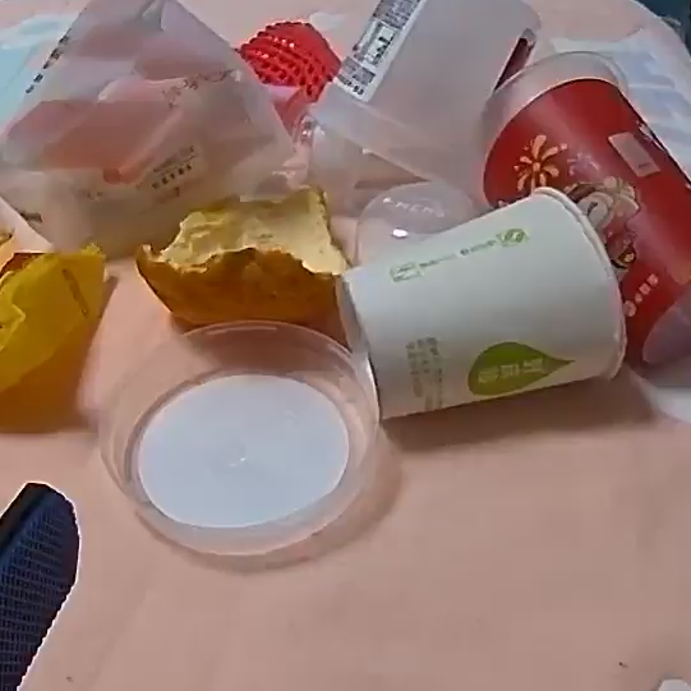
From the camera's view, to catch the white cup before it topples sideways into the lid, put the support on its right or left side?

left

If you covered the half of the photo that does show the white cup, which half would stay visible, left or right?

left

